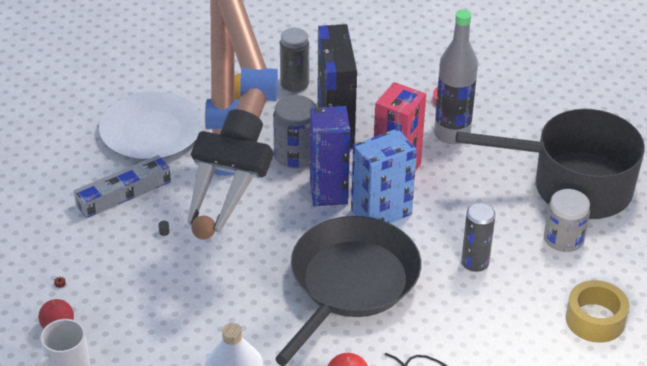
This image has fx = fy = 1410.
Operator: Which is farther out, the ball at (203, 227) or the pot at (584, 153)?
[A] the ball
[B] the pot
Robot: [B]
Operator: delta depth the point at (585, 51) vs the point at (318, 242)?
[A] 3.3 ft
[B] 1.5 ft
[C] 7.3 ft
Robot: [B]
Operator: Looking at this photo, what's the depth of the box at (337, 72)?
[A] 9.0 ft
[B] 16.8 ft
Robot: [A]
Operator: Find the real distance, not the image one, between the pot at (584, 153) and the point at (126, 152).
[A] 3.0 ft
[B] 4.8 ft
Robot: [A]
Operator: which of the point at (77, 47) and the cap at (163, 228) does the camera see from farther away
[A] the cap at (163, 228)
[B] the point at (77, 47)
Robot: [B]
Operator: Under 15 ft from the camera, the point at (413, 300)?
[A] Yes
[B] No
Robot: [A]
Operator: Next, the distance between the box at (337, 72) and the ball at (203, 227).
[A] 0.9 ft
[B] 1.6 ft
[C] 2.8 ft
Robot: [B]
